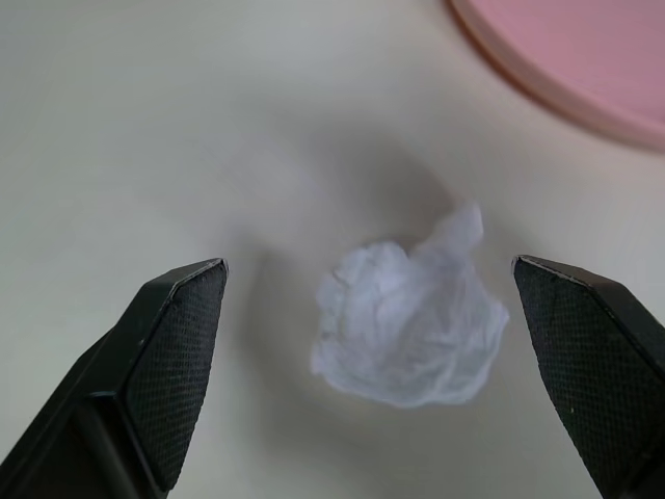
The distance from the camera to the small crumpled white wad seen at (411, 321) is 108 mm.
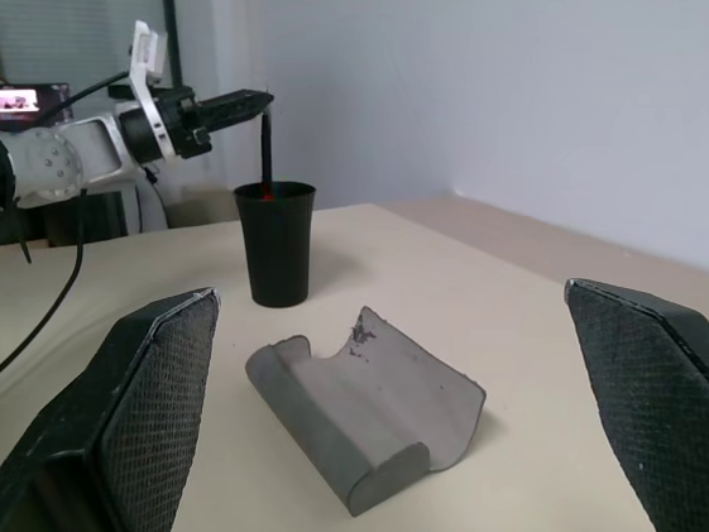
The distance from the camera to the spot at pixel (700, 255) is 624 mm.
